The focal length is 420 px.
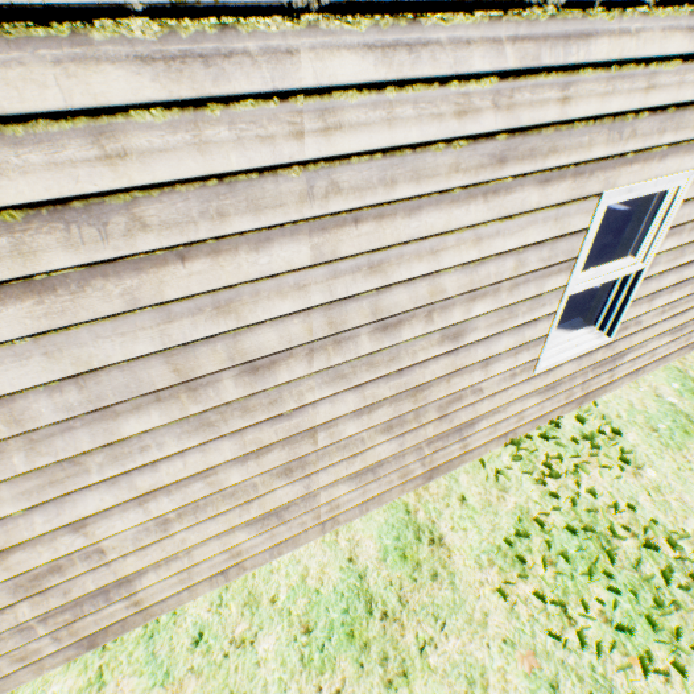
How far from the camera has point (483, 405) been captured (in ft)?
12.2

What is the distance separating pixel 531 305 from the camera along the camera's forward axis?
10.4ft

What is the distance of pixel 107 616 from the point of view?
279 centimetres

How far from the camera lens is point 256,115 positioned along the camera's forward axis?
5.00 ft

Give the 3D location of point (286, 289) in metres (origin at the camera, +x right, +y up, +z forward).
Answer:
(-0.30, 0.28, 2.02)

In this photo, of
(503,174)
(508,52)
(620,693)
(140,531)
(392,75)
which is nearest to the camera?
(392,75)

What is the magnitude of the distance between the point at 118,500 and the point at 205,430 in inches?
23.8

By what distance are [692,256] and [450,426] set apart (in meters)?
2.78

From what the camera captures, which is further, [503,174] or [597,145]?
[597,145]

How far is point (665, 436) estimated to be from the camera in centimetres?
457

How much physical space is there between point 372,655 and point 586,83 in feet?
12.2

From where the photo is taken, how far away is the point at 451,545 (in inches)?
142

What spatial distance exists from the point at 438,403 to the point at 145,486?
83.1 inches

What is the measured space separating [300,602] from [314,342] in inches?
85.2

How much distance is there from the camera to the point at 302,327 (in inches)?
86.9

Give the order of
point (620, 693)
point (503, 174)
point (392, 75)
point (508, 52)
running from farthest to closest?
point (620, 693) → point (503, 174) → point (508, 52) → point (392, 75)

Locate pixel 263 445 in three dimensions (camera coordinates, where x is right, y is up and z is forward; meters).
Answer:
(-0.52, -0.60, 2.58)

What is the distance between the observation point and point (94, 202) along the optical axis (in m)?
1.42

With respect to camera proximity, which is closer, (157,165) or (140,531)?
(157,165)

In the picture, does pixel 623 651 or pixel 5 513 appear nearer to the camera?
pixel 5 513

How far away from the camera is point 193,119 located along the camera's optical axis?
143cm

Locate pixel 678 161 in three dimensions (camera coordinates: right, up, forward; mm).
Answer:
(2308, 1299, 3053)

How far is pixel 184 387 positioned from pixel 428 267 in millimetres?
1468
